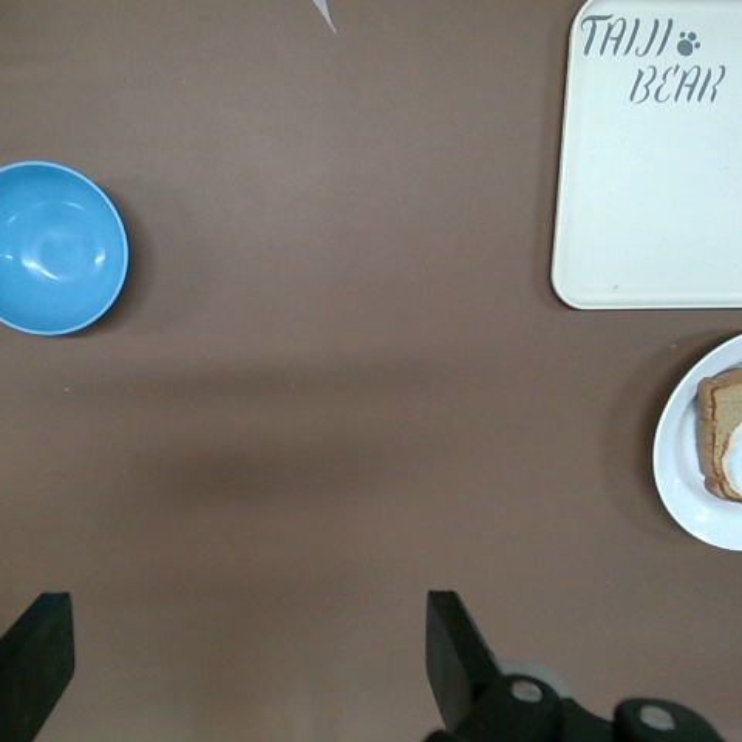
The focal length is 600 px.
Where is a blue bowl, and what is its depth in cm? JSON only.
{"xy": [42, 254], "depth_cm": 50.9}
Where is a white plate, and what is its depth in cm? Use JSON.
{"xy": [739, 526], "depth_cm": 58.5}
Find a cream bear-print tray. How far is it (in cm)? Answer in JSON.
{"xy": [667, 201], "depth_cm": 53.1}
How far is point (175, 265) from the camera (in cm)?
52.5
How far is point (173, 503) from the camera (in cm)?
57.2
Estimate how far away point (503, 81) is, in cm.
50.4
